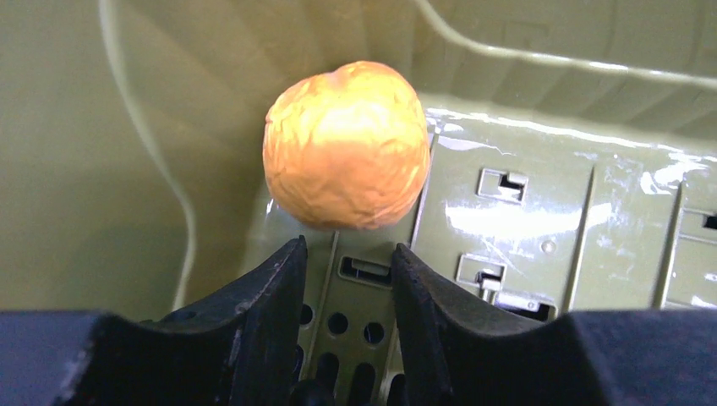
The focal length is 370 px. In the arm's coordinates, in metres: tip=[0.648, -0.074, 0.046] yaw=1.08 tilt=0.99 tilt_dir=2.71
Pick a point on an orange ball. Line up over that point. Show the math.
Orange ball: pixel (347, 148)
Spot straight below the gripper: (349, 252)
Gap right in the image ≈ 0.006 m
Gap up in the image ≈ 0.028 m
Image right, in the arm's axes = (cos(yaw), sin(yaw)) = (cos(1.08), sin(1.08)) = (0.471, 0.882)
Image up, in the arm's axes = (-sin(yaw), cos(yaw)) = (-0.882, 0.471)
Move = gap right × image right + gap up × image up = 0.006 × (0.471, 0.882) + 0.028 × (-0.882, 0.471) = (-0.022, 0.018) m
Target = tip + move = (0.648, -0.074) + (-0.022, 0.018) = (0.626, -0.056) m
Distance to move = √((-0.022)² + 0.018²) = 0.028 m
Lined up already (within 0.02 m)? 0.028 ≥ 0.02, so no
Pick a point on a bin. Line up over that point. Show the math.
Bin: pixel (561, 219)
Spot straight below the gripper: (349, 252)
Gap right in the image ≈ 0.085 m
Gap up in the image ≈ 0.013 m
Image right, in the arm's axes = (cos(yaw), sin(yaw)) = (cos(1.08), sin(1.08)) = (0.471, 0.882)
Image up, in the arm's axes = (-sin(yaw), cos(yaw)) = (-0.882, 0.471)
Move = gap right × image right + gap up × image up = 0.085 × (0.471, 0.882) + 0.013 × (-0.882, 0.471) = (0.029, 0.081) m
Target = tip + move = (0.648, -0.074) + (0.029, 0.081) = (0.677, 0.007) m
Distance to move = √(0.029² + 0.081²) = 0.086 m
Lined up already (within 0.02 m)? 0.086 ≥ 0.02, so no
